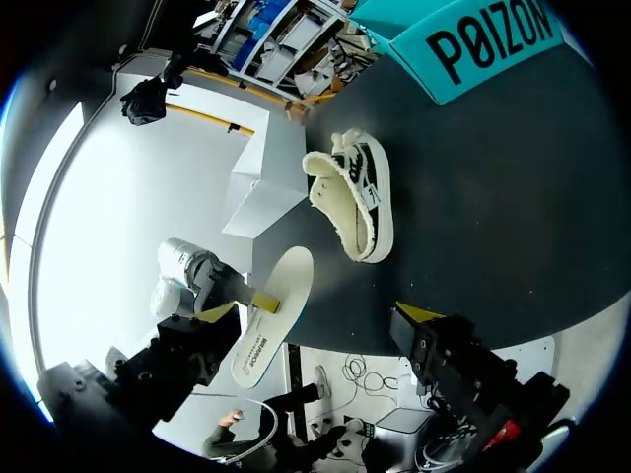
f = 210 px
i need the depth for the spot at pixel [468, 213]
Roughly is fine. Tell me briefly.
In camera coordinates, the spot at pixel [468, 213] has a depth of 22 centimetres.
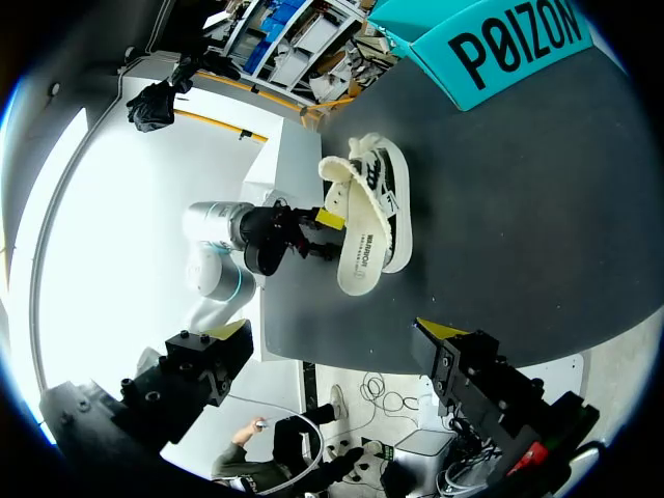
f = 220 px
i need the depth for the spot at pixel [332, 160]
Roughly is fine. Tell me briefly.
In camera coordinates, the spot at pixel [332, 160] has a depth of 29 centimetres.
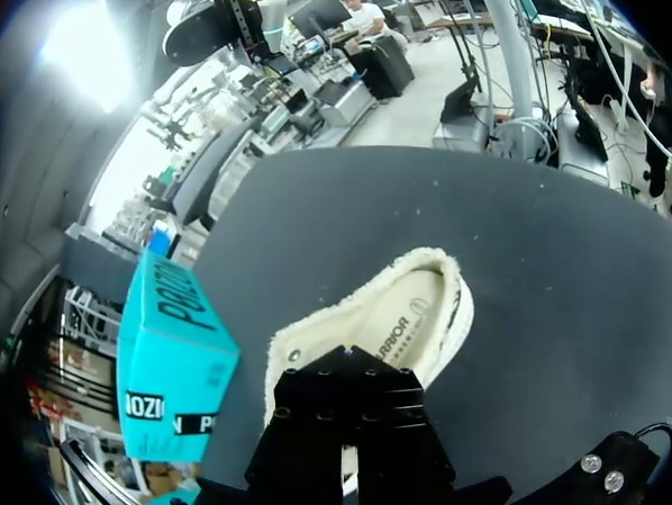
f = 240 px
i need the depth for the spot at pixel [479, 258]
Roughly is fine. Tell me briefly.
In camera coordinates, the spot at pixel [479, 258] has a depth of 19 centimetres.
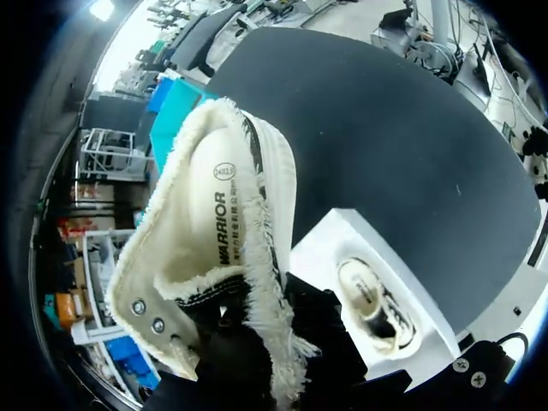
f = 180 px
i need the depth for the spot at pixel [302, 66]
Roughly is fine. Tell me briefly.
In camera coordinates, the spot at pixel [302, 66] has a depth of 37 centimetres.
